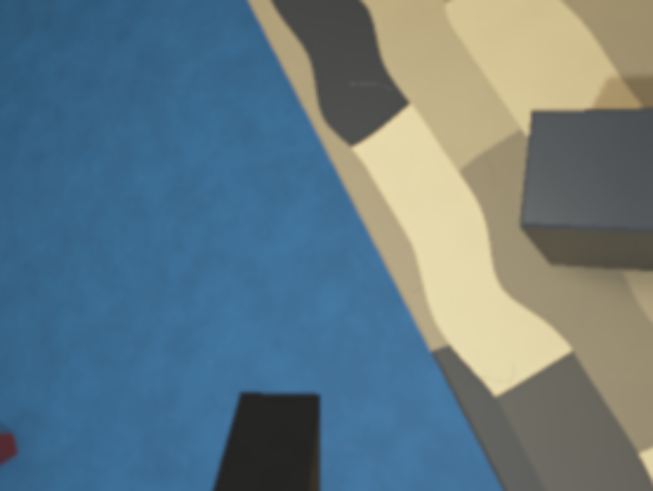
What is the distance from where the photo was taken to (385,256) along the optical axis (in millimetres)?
389

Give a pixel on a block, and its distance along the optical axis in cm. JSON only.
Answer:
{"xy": [599, 187], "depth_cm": 27.9}

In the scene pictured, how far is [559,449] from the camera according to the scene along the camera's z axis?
1.076 feet

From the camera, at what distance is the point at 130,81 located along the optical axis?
4.817ft

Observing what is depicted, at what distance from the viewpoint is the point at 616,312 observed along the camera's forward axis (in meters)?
0.331

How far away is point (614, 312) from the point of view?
1.086 ft
